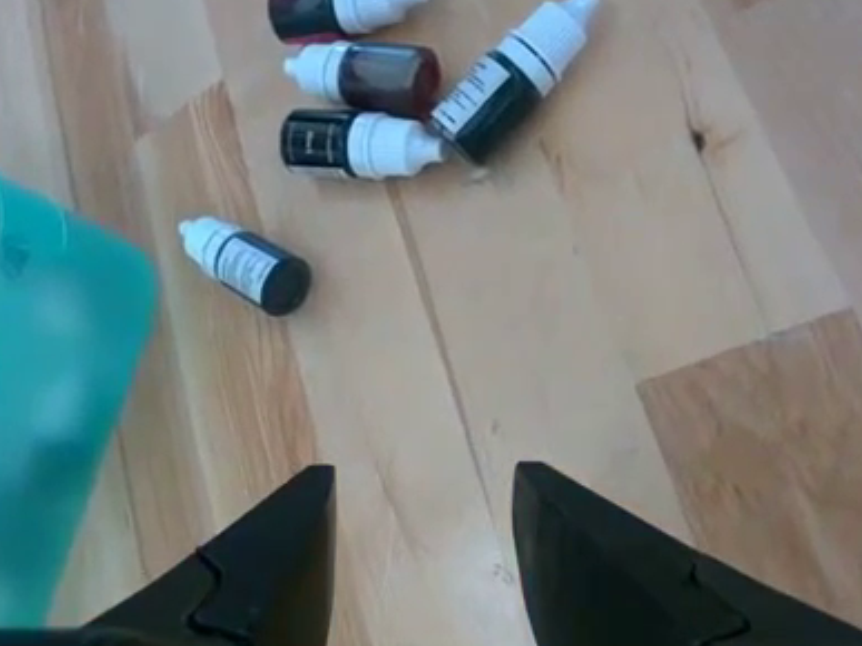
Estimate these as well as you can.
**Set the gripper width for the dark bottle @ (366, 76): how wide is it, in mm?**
Approximately 16 mm.

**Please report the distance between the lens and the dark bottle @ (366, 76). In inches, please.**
Approximately 7.8 in.

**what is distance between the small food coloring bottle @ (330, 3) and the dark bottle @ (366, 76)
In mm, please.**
Approximately 29 mm.

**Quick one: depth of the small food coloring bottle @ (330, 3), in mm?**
Approximately 207 mm.

